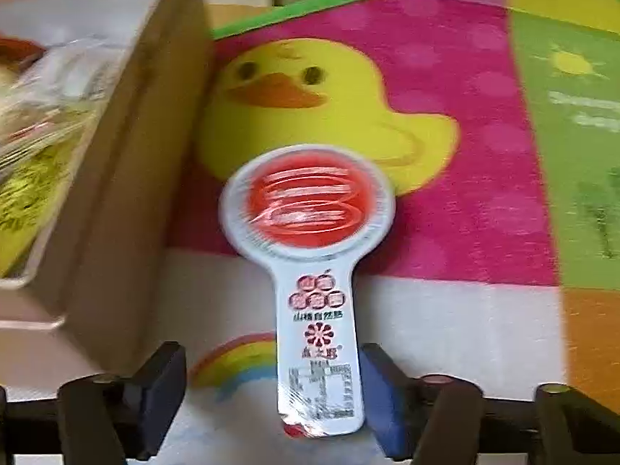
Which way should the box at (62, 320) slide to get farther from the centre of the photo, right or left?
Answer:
left
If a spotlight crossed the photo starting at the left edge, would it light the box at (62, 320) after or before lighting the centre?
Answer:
before
